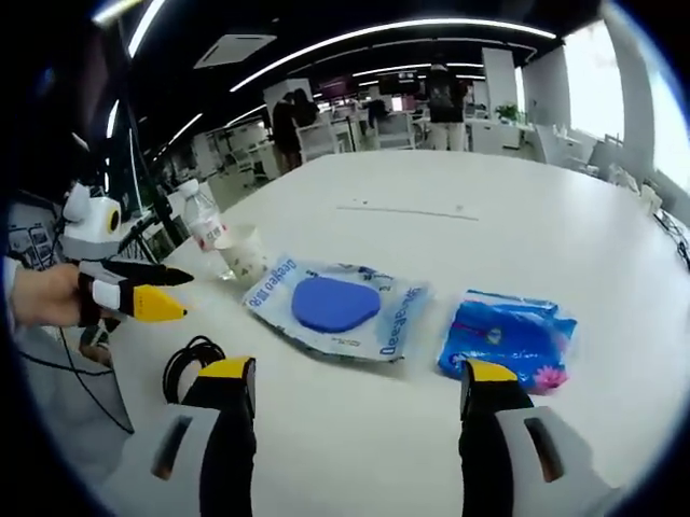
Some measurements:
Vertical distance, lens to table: 8 inches
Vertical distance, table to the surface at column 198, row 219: 5 inches
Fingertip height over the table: 3 inches
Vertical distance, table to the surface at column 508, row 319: 1 inch
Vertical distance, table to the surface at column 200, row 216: 5 inches
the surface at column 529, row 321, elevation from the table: 1 inch
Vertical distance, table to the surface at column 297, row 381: 0 inches
